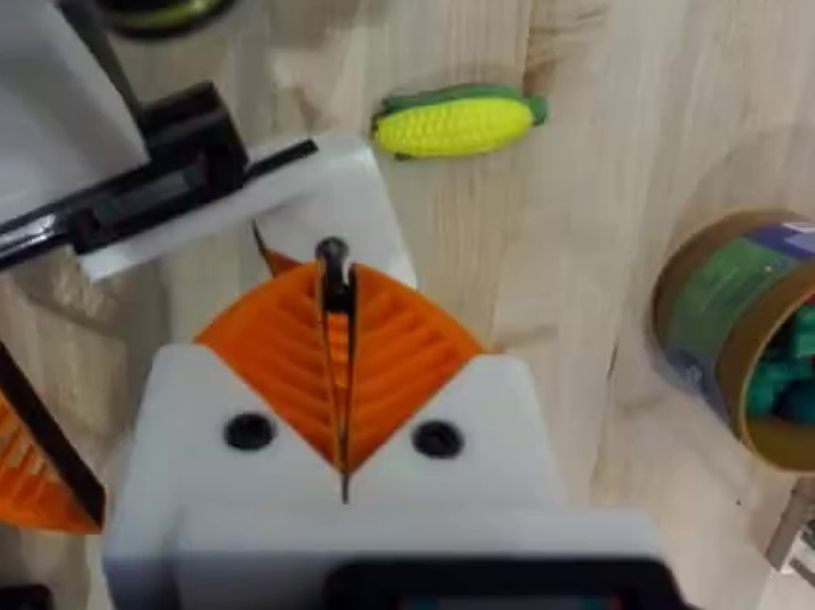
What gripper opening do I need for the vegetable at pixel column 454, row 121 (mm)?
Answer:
39 mm
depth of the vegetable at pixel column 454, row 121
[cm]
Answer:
35.8 cm
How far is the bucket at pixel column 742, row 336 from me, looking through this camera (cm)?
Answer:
37.2 cm
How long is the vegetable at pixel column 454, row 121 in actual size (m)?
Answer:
0.096 m
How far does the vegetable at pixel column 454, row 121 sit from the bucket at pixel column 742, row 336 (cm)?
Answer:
19.5 cm
